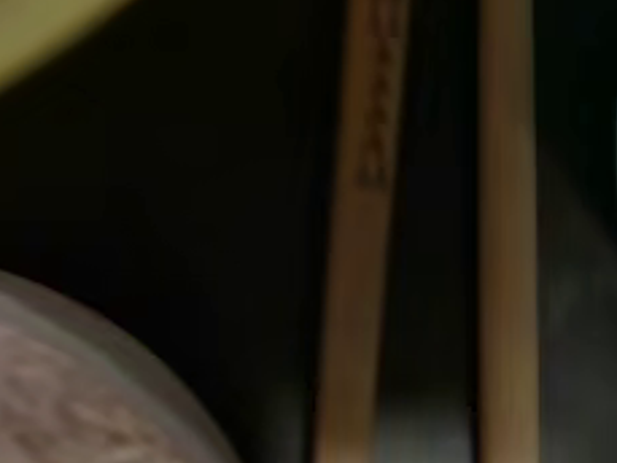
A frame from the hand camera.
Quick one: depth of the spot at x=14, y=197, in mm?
114
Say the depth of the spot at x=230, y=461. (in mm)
113
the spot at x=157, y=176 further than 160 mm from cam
No.
